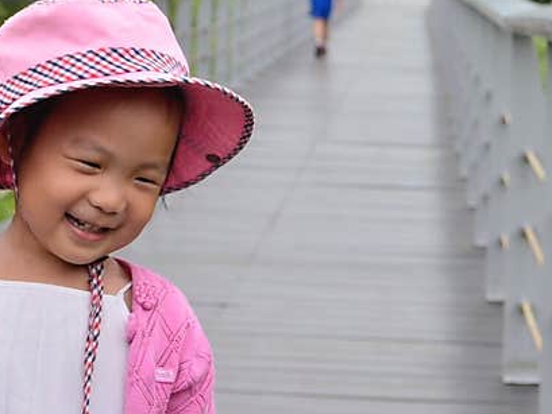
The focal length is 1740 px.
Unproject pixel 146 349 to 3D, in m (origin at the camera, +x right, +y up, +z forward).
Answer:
(-0.16, -0.17, 2.14)

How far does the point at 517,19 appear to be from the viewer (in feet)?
14.8

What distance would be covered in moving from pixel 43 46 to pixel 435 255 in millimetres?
4909

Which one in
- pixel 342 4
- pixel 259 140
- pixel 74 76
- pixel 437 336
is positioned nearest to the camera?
pixel 74 76

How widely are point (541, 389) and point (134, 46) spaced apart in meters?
1.96

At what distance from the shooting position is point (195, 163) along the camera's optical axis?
230 centimetres

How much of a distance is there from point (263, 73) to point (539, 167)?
11.7 meters

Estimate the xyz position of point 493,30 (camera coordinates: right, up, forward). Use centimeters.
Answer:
(86, 70, 687)

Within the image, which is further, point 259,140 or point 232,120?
point 259,140

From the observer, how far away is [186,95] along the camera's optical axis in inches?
87.9

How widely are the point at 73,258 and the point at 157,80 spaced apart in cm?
24

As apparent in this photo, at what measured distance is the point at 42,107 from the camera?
2.15m

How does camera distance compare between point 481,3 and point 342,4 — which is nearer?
point 481,3

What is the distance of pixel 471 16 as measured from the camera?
31.6ft

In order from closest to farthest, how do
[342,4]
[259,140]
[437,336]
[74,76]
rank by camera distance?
1. [74,76]
2. [437,336]
3. [259,140]
4. [342,4]

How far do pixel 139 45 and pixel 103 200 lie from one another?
0.66 feet

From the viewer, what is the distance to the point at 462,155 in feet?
31.9

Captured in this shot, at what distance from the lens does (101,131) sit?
2090 millimetres

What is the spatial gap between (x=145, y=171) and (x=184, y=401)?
0.97ft

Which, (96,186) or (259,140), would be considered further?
(259,140)

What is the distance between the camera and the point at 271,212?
26.0ft

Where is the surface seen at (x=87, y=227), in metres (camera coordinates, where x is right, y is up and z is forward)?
(-0.23, -0.02, 2.09)

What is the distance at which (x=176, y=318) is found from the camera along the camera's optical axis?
2.18 meters
